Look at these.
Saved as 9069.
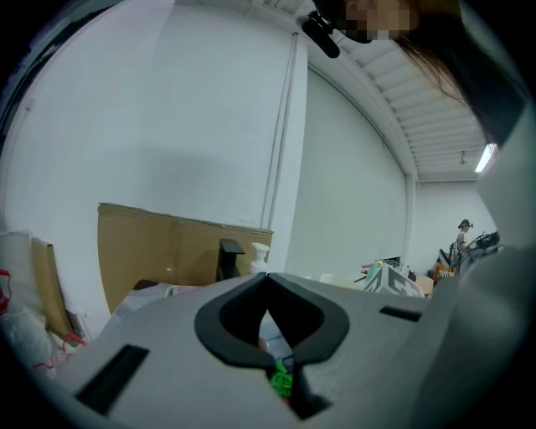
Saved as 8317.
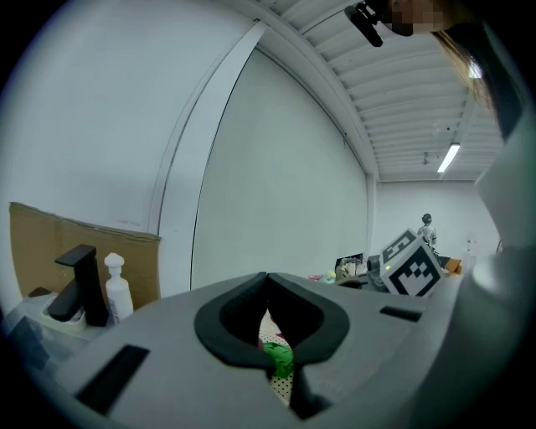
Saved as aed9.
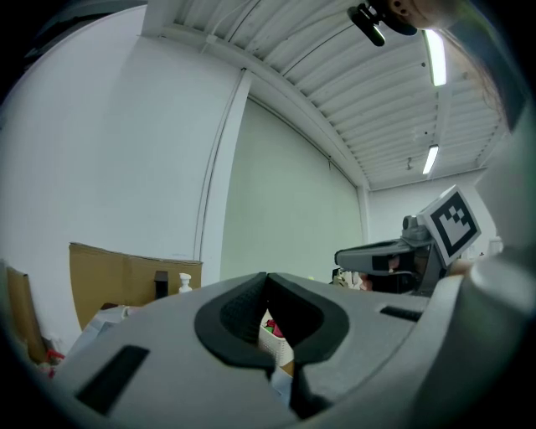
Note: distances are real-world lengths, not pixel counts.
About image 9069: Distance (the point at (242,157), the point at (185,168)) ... 0.201 metres.
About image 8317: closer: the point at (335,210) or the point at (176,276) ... The point at (176,276).
